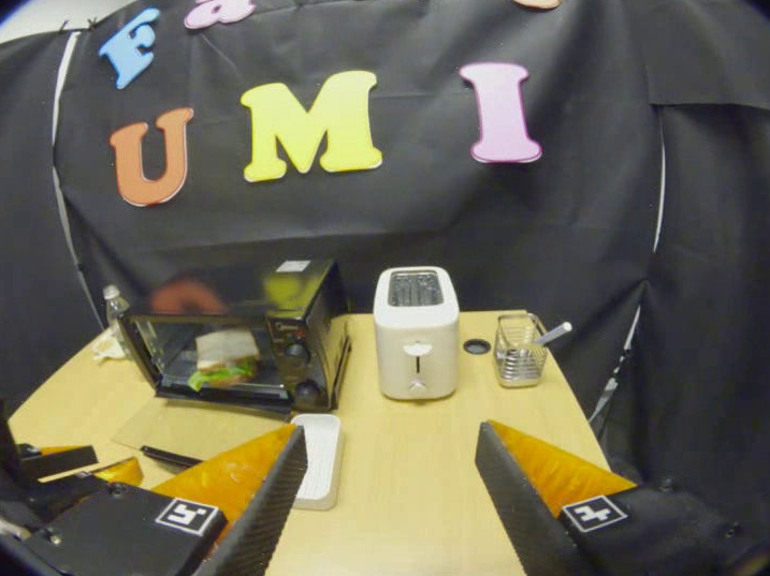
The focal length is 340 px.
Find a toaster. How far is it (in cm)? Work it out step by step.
Position in the image: (413, 295)
Edge pixels: (376, 334), (457, 331)
Size in pixels = sqrt((457 - 376)^2 + (334 - 331)^2) = 81 px
Actual size ≈ 11.7 cm
Distance from the camera = focal length * actual size / size in pixels = 340 * 11.7 / 81 = 49.1 cm
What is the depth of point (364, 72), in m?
0.666
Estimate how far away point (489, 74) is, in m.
0.609
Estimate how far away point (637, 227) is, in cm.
69.7
